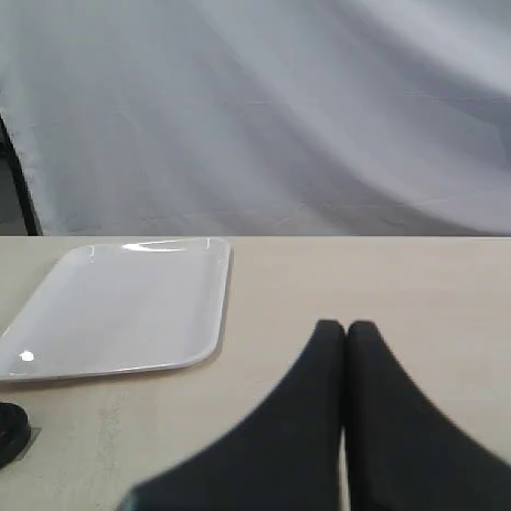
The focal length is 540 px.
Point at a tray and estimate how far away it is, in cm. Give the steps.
Pixel: (118, 306)
Endpoints: (14, 317), (226, 300)
Apparent span = sqrt((226 - 14)**2 + (317 - 300)**2) = 213 px
Real span ~ 21.2 cm
Depth = focal length * real span / apparent span = 540 * 21.2 / 213 = 53.7 cm
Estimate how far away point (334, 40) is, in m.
0.708
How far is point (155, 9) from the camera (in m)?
0.701
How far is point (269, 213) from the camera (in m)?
0.808
